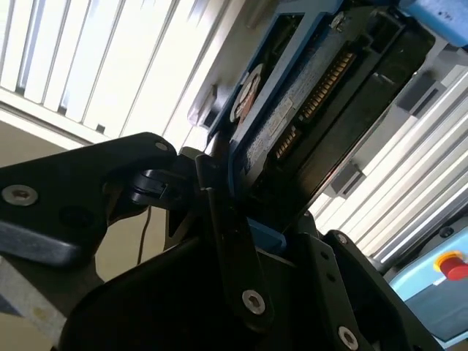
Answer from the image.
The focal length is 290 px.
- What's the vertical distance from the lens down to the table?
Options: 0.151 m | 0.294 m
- 0.294 m
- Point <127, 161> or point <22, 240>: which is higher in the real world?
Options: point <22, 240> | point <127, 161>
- point <22, 240>
